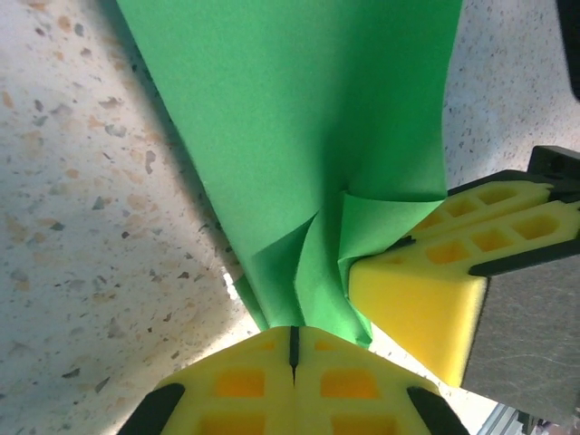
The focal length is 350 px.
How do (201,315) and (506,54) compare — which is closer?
(201,315)

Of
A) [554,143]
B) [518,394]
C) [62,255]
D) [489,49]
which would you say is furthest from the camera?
[554,143]

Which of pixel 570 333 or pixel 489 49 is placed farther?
pixel 489 49

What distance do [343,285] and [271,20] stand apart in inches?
3.05

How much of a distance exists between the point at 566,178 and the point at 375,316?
7.9cm

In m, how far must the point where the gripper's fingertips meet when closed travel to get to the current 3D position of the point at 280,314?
0.016

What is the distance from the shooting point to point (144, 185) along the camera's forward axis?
0.079 m

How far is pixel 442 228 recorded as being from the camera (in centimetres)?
10.8

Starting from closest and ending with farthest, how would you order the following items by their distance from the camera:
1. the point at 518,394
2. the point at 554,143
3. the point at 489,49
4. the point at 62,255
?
the point at 62,255 → the point at 518,394 → the point at 489,49 → the point at 554,143

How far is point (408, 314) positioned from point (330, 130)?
5.6 centimetres

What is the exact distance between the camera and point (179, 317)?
3.56 inches

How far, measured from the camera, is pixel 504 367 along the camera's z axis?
0.091 m

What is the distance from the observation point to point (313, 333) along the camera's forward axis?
0.085 m

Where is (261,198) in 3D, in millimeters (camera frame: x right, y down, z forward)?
(-7, -5, 92)

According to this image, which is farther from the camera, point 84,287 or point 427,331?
point 427,331

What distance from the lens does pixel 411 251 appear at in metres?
0.104

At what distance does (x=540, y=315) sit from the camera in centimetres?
8.5

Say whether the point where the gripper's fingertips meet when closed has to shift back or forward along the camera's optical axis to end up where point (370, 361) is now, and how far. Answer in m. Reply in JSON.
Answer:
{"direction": "back", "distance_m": 0.022}

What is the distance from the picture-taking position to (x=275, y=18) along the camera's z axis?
0.082m

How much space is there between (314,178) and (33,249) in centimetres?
6.8

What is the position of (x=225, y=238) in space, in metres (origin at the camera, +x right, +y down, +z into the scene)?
(-0.017, 0.006, 0.095)

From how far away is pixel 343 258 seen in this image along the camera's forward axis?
10.9 centimetres

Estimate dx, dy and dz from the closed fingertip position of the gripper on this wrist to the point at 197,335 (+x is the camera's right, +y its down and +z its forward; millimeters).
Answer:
(-26, -2, 1)

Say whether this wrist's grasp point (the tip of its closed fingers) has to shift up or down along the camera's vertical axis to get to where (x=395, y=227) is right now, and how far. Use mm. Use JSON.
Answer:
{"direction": "up", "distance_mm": 31}

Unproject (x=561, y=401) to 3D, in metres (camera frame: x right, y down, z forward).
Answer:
(0.073, 0.050, 0.094)

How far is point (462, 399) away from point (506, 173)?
183 millimetres
